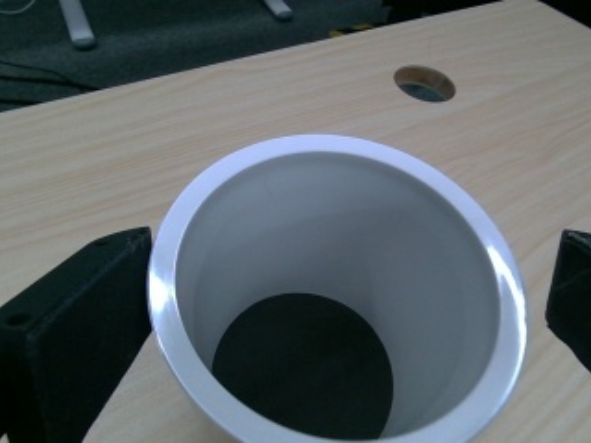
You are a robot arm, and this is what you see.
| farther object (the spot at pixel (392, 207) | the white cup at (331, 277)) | the white cup at (331, 277) |
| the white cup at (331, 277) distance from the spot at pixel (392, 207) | 42 millimetres |
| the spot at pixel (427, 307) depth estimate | 109 millimetres |
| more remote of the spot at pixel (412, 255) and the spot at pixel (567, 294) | the spot at pixel (412, 255) |
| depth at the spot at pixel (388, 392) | 123 millimetres |
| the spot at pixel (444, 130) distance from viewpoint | 280 millimetres |
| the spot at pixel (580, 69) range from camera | 355 millimetres |
